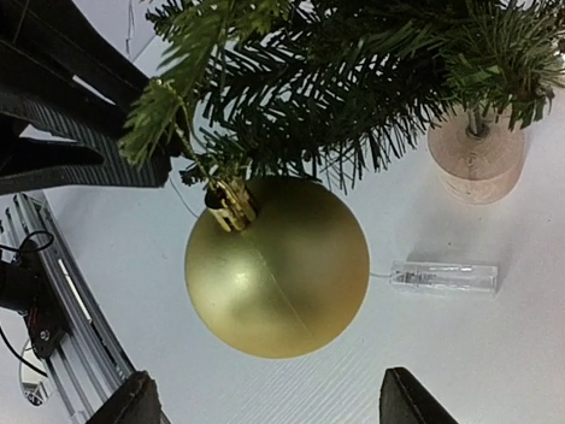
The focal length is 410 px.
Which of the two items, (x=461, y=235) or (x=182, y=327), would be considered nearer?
(x=461, y=235)

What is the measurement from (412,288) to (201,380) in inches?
8.21

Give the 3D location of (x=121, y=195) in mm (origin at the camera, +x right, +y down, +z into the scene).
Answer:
(-210, -19, 513)

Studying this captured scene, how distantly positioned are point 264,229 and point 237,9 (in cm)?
5.7

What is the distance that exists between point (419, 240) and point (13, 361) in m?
0.572

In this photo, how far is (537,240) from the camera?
27.2cm

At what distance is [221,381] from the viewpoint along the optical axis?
35.4 centimetres

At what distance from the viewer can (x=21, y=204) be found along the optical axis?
2.005ft

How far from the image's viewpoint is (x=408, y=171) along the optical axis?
342 mm

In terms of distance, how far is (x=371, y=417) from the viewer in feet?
0.937

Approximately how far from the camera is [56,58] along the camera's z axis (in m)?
0.092

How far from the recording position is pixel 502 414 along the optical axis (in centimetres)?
24.2

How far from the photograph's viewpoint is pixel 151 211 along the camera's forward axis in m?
0.474

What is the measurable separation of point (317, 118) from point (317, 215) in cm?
4.3

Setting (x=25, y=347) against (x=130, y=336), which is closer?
(x=130, y=336)

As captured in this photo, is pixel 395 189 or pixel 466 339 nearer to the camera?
pixel 466 339

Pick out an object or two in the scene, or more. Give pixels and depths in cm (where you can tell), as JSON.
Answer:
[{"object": "clear battery box", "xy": [443, 277]}, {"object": "gold bauble", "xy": [278, 266], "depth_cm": 10.8}]

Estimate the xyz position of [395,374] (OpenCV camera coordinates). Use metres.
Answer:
(0.027, 0.038, 0.090)
